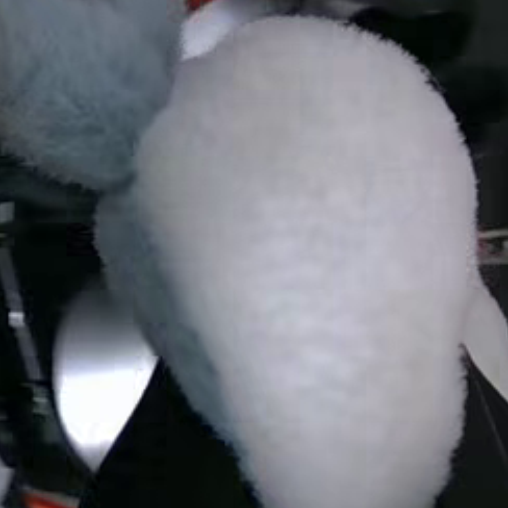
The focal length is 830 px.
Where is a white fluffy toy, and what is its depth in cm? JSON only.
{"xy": [298, 319], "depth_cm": 6.2}
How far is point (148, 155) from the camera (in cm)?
6.9
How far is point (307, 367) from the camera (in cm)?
6.2
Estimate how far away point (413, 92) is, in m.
0.071
